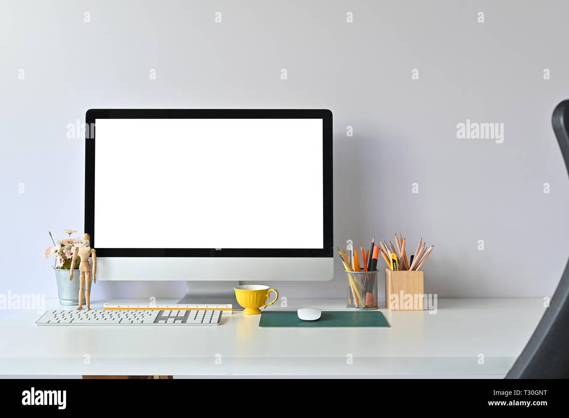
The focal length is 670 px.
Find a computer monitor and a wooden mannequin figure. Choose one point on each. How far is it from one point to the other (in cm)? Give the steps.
Computer monitor: pixel (209, 197), depth ≈ 171.1 cm
Wooden mannequin figure: pixel (85, 270), depth ≈ 169.1 cm
Gap across the image ≈ 36.4 cm
Depth gap = 171.1 − 169.1 = 2.0 cm
Distance = √(gap across the image² + depth gap²) = √(36.4² + 2.0²) = 36.5 cm
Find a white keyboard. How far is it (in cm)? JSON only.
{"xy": [132, 317], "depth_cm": 154.2}
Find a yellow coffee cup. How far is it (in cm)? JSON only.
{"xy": [254, 297], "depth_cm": 163.0}
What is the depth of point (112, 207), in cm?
170.9
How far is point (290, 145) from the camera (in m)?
1.710
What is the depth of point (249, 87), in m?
1.889
